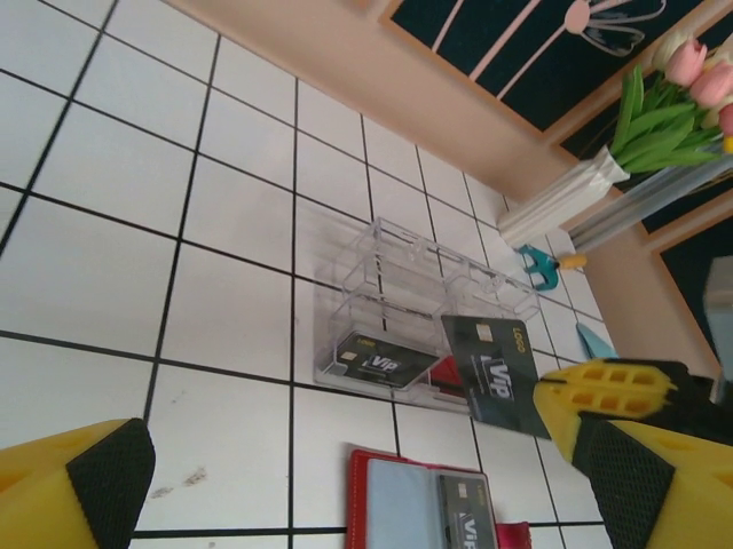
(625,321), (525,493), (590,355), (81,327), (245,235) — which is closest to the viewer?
(81,327)

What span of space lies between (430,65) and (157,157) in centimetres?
38.5

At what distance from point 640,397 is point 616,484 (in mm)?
154

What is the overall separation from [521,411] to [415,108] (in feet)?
1.633

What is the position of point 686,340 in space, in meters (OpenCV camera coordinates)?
(0.513, 0.101, 0.714)

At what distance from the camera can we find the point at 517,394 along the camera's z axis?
26.2 centimetres

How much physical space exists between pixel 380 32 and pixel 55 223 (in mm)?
434

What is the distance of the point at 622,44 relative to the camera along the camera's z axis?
591 mm

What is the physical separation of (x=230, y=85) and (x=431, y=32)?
261mm

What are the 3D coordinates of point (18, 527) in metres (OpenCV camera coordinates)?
(-0.047, 0.034, 0.061)

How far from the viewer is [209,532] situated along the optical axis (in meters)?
0.263

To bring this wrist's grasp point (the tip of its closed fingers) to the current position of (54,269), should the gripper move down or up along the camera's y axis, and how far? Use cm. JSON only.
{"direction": "up", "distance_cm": 3.9}

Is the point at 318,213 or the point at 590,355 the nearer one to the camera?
the point at 318,213

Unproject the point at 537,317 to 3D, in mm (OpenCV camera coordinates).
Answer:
(243, 56, 632)

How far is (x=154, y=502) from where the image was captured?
254mm

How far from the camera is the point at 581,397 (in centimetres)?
23.2

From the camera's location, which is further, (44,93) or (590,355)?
(590,355)

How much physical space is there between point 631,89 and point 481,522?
0.518 m

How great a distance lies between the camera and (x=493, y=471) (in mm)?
429

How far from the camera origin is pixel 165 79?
42.6cm

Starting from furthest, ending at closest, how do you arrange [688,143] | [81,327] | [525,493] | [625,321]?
[625,321]
[688,143]
[525,493]
[81,327]

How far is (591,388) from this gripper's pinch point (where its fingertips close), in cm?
17.9

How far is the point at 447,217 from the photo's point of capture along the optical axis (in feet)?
2.026

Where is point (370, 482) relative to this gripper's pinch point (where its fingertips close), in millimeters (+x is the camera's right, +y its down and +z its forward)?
(3, 117, 239)

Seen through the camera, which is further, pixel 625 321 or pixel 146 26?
pixel 625 321

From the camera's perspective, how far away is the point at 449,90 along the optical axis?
2.066 ft

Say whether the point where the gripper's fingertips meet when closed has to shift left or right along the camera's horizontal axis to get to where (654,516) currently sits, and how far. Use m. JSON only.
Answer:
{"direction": "right", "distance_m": 0.047}
